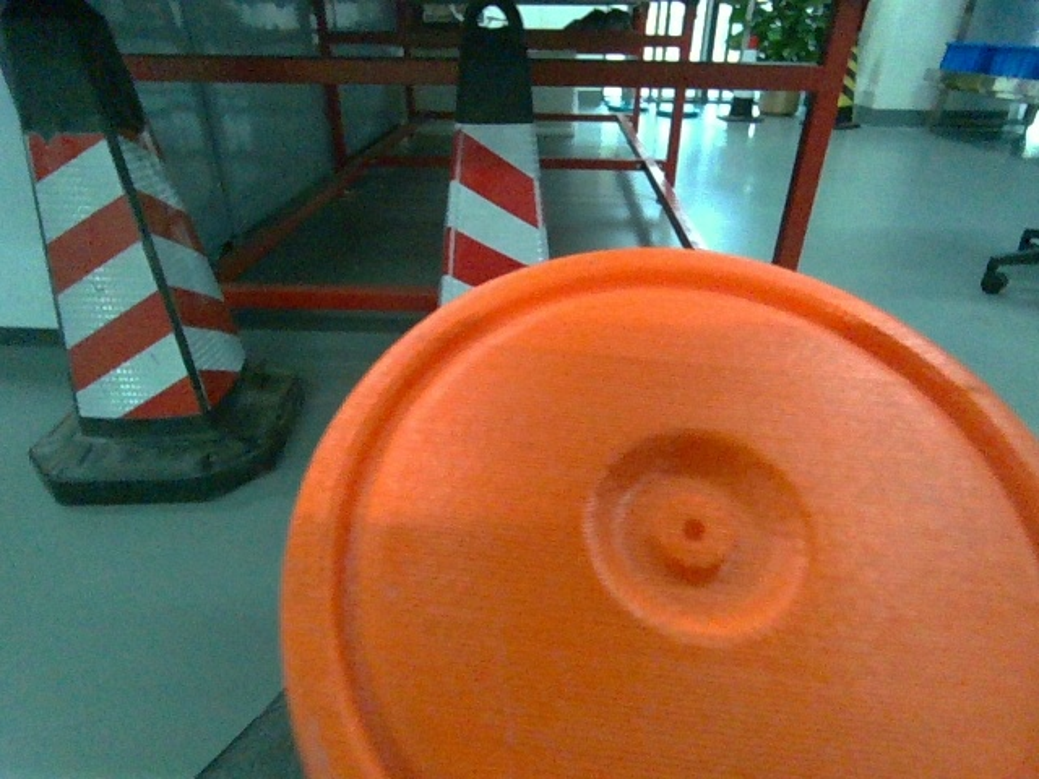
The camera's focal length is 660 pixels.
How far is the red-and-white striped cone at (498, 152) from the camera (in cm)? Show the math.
Physical size ≈ 11.2 cm
Endpoints: (453, 149), (536, 156)
Size in pixels = √((536 − 453)² + (156 − 149)²) = 83 px
Distance = focal length × physical size ÷ size in pixels = 660 × 11.2 ÷ 83 = 89.1 cm
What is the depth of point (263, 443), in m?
1.024
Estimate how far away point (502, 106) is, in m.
0.863
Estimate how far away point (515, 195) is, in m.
0.910
